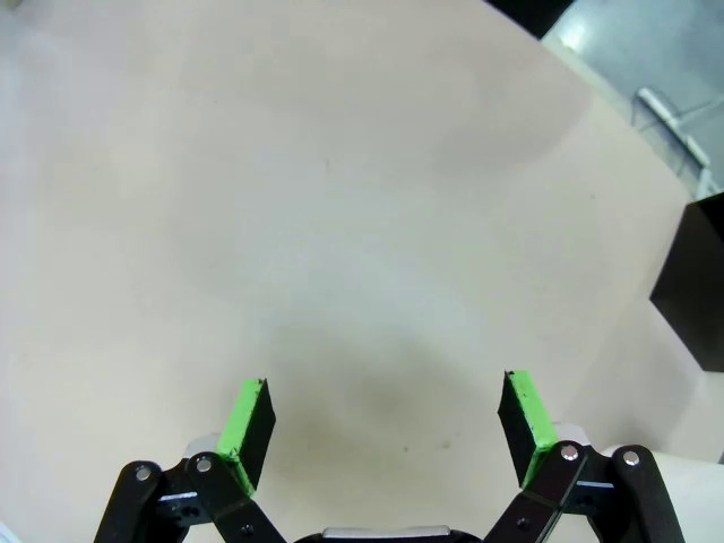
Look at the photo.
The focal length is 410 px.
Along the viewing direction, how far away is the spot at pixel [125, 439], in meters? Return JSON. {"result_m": 0.226}
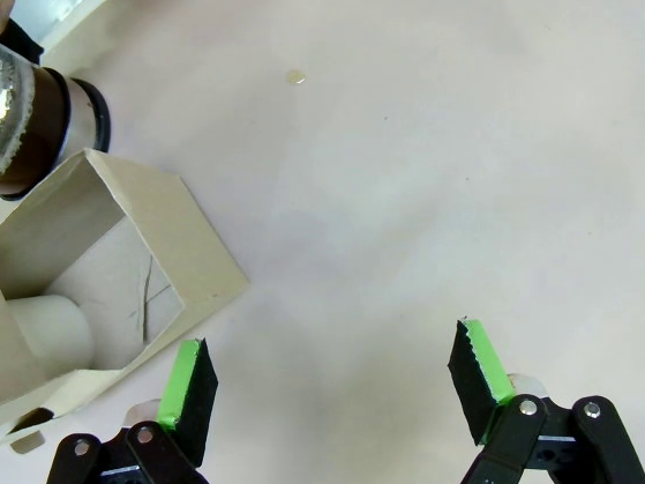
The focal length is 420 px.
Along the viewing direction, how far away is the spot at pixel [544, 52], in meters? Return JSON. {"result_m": 0.227}
